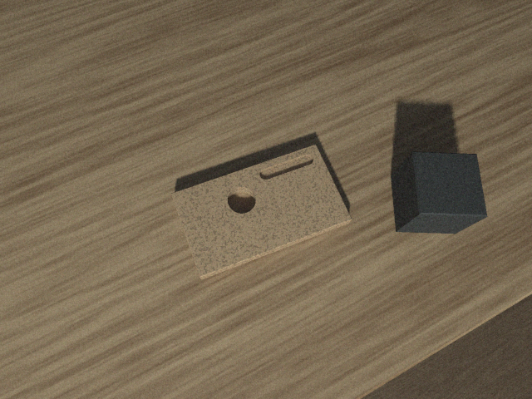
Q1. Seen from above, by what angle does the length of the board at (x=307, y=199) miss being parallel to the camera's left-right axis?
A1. 22°.

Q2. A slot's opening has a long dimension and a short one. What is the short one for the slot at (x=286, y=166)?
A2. 0.4 in.

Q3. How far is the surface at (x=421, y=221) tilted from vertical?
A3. 0°.

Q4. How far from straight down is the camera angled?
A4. 20°.

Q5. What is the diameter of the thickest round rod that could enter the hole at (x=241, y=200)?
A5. 0.9 in.

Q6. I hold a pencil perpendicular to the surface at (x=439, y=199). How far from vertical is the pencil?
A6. 0°.

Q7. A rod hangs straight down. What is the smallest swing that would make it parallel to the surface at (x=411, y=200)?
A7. 0°.

